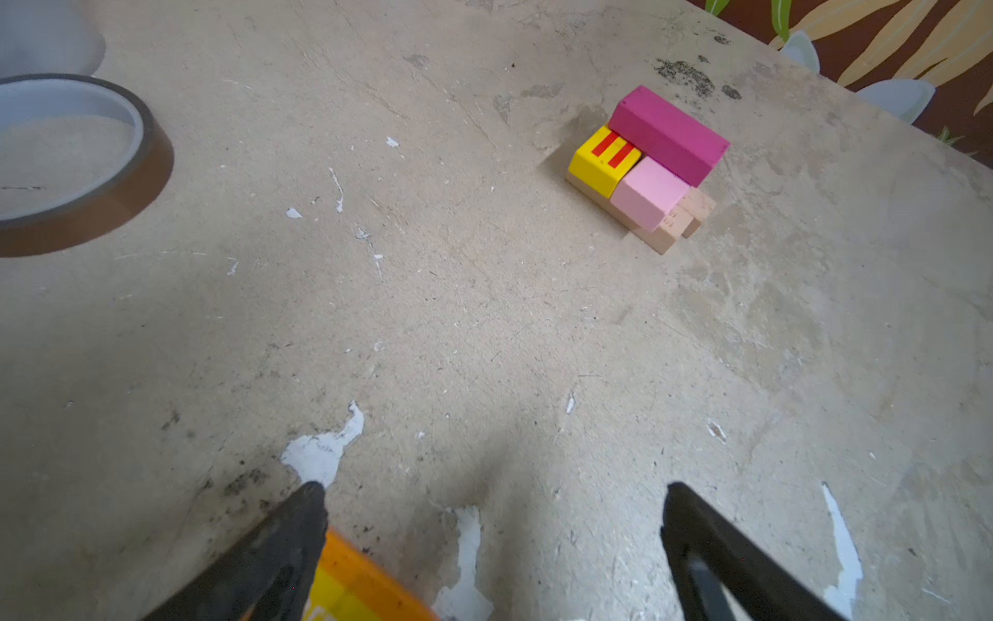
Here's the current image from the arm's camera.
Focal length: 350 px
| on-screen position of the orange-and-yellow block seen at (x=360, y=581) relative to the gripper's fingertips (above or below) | Below |
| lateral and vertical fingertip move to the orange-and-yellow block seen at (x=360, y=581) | 3.9cm to the left, then 2.8cm down |
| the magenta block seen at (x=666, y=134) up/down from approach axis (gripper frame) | 8.1cm up |
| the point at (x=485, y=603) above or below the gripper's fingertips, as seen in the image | Below |
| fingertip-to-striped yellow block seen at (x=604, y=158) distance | 17.1cm |
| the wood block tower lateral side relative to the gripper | Right |
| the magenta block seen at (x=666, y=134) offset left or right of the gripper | 9.4cm to the right |
